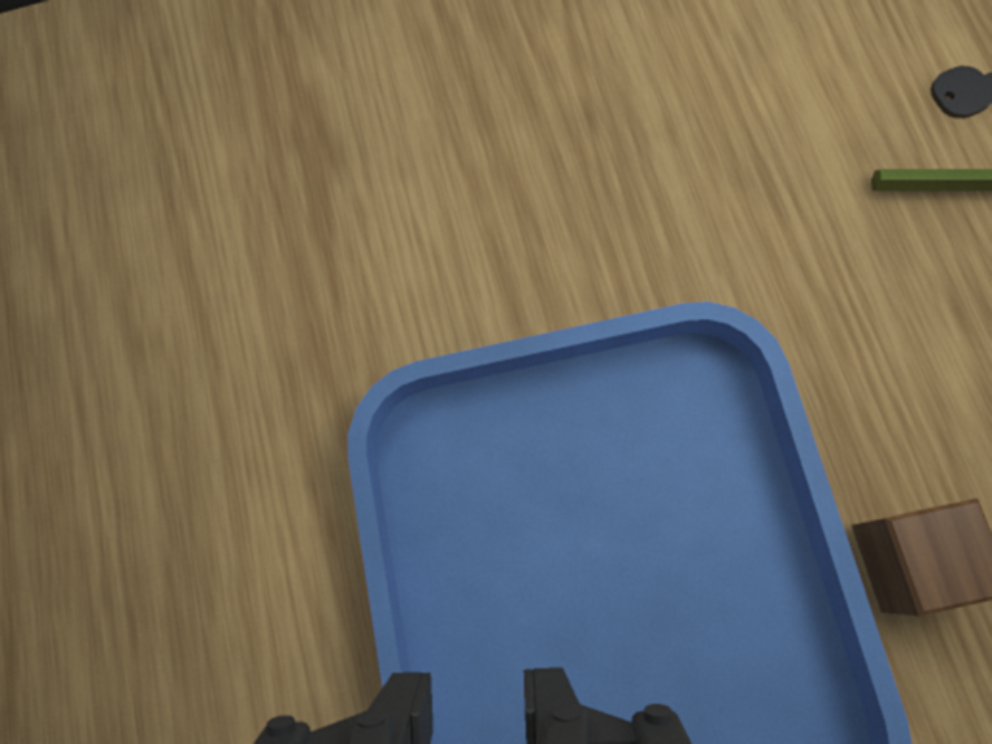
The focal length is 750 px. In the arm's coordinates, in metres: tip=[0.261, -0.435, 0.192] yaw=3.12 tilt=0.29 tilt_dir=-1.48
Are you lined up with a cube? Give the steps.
Cube: at (929, 558)
Where the gripper would land: (508, 650)
Error right in the picture ≈ 0.134 m
Error up in the picture ≈ 0.025 m
Picture right, in the arm's axes = (cos(yaw), sin(yaw)) = (cos(3.12), sin(3.12)) = (-1.000, 0.022)
Picture up, in the arm's axes = (-sin(yaw), cos(yaw)) = (-0.022, -1.000)
Move = error right × picture right + error up × picture up = 0.134 × (-1.000, 0.022) + 0.025 × (-0.022, -1.000) = (-0.135, -0.022) m
Target = tip + move = (0.261, -0.435) + (-0.135, -0.022) = (0.126, -0.457) m
Distance to move = √((-0.135)² + (-0.022)²) = 0.137 m
Lined up (within 0.02 m)? 0.137 ≥ 0.02, so no
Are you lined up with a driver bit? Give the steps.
Driver bit: at (932, 180)
Where the gripper would land: (508, 650)
Error right in the picture ≈ 0.173 m
Error up in the picture ≈ 0.168 m
Picture right, in the arm's axes = (cos(yaw), sin(yaw)) = (cos(3.12), sin(3.12)) = (-1.000, 0.022)
Picture up, in the arm's axes = (-sin(yaw), cos(yaw)) = (-0.022, -1.000)
Move = error right × picture right + error up × picture up = 0.173 × (-1.000, 0.022) + 0.168 × (-0.022, -1.000) = (-0.177, -0.164) m
Target = tip + move = (0.261, -0.435) + (-0.177, -0.164) = (0.084, -0.599) m
Distance to move = √((-0.177)² + (-0.164)²) = 0.241 m
Lined up (within 0.02 m)? 0.241 ≥ 0.02, so no
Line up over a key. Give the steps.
Key: at (963, 92)
Where the gripper would land: (508, 650)
Error right in the picture ≈ 0.197 m
Error up in the picture ≈ 0.210 m
Picture right, in the arm's axes = (cos(yaw), sin(yaw)) = (cos(3.12), sin(3.12)) = (-1.000, 0.022)
Picture up, in the arm's axes = (-sin(yaw), cos(yaw)) = (-0.022, -1.000)
Move = error right × picture right + error up × picture up = 0.197 × (-1.000, 0.022) + 0.210 × (-0.022, -1.000) = (-0.202, -0.206) m
Target = tip + move = (0.261, -0.435) + (-0.202, -0.206) = (0.059, -0.641) m
Distance to move = √((-0.202)² + (-0.206)²) = 0.289 m
Lined up already (within 0.02 m)? 0.289 ≥ 0.02, so no
